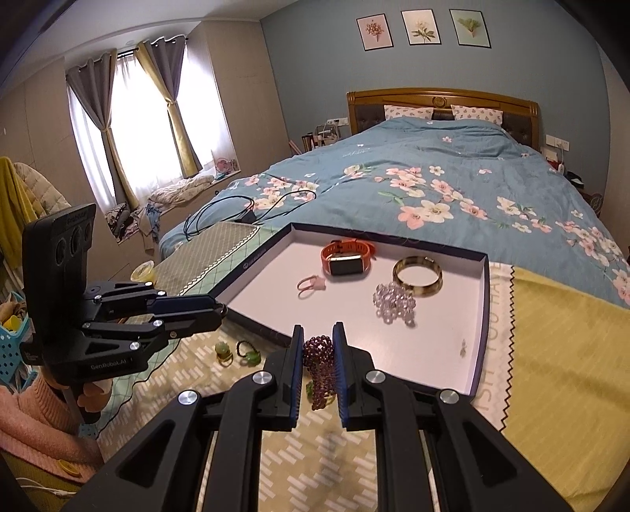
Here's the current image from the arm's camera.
1. how far away is the shallow white tray seen at [425, 354] from the orange watch seen at [340, 264]
I need it in cm. Use a full sentence.
As the crow flies, the orange watch seen at [340, 264] to the shallow white tray seen at [425, 354] is 14.6 centimeters.
2. Nearer to camera: the shallow white tray, or the orange watch? Use a full sentence.
Between the shallow white tray and the orange watch, the one more in the foreground is the shallow white tray.
3. I'm about to grab the orange watch. How wide is it (cm)? Use a full sentence.
The real width of the orange watch is roughly 6.7 centimeters.
